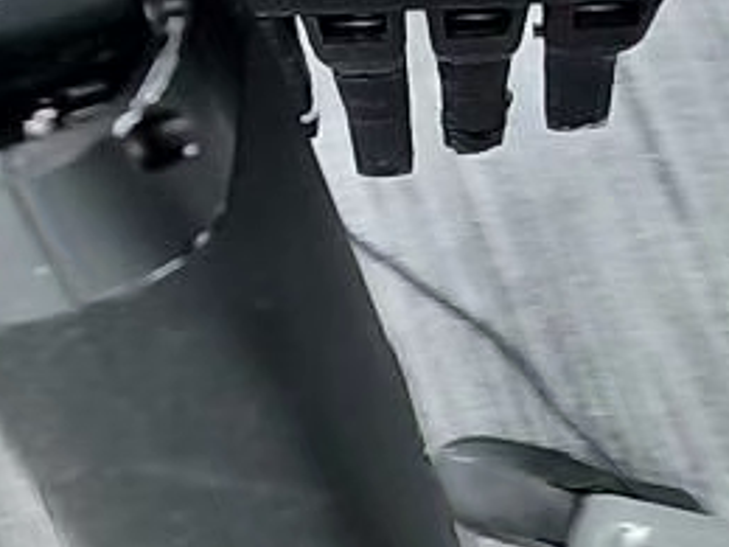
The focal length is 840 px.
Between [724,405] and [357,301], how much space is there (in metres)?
0.534

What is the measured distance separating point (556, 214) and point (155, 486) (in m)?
0.531

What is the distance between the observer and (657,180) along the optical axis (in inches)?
22.13

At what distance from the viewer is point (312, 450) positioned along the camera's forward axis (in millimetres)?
71

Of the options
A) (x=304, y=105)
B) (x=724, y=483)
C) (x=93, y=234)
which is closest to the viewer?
(x=93, y=234)

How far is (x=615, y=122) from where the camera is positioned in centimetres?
56.9

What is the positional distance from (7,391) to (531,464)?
537 mm

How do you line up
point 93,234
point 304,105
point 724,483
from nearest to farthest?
point 93,234 → point 304,105 → point 724,483

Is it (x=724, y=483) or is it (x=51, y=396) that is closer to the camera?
(x=51, y=396)

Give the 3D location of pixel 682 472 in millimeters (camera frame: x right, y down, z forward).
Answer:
(206, 128, 552)

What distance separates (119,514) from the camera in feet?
0.230

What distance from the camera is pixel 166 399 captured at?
0.210 ft

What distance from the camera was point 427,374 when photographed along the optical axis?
58.8 cm

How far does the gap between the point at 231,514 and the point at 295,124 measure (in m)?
0.032

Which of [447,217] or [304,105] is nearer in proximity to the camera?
[304,105]

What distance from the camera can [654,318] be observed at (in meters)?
0.559

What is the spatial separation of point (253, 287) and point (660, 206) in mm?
542

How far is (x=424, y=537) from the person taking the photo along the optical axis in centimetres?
8.6

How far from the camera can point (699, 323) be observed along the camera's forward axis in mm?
554

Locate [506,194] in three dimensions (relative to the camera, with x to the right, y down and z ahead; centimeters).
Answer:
(9.8, -5.5, 58.2)

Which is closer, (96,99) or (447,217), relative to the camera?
(96,99)

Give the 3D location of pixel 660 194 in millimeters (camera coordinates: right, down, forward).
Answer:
(198, -54, 562)
